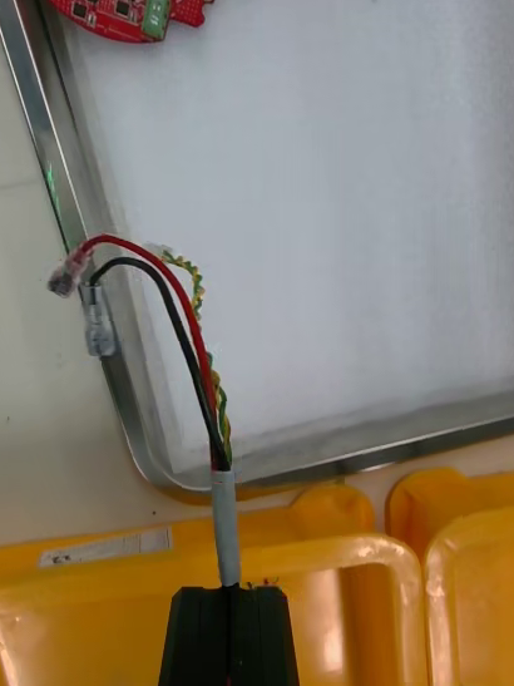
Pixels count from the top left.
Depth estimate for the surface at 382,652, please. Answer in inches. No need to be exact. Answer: 10 inches
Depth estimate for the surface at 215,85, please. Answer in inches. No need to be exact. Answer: 10 inches
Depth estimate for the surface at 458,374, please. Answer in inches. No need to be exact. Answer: 11 inches
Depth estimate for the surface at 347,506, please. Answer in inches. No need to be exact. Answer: 11 inches
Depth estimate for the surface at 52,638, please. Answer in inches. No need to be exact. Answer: 12 inches
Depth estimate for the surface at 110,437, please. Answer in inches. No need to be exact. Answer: 11 inches
